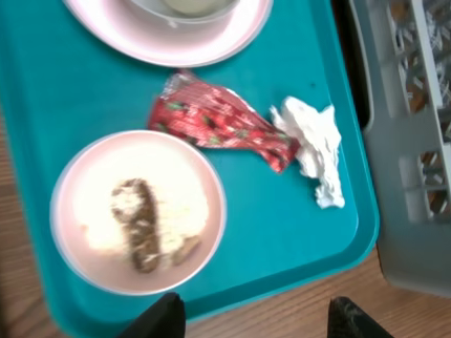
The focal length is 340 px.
Give the two-axis move, ignoring depth, that centers the gripper on the red Apollo wrapper. In millimeters, please.
left: 47, then up: 3
Which way should I jog the tool to line it up with the bowl at (x=106, y=271), left or right?
left
Is the gripper to the left of the napkin at (x=309, y=125) in the image? Reply YES or NO.
YES
What is the distance between the camera and the napkin at (x=309, y=125) in millimeters? Just the number.
297
Checking: how far is the bowl at (x=106, y=271) from my camera right now in millimeters? Just the number.
251
Range to the red Apollo wrapper in millimeters? Just the number.
286
